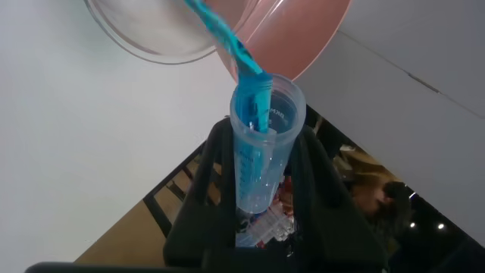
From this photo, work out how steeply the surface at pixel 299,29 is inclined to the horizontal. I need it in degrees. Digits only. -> 64
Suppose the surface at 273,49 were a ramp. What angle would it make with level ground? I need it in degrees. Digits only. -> 63
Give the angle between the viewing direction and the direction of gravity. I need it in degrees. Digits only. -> 66
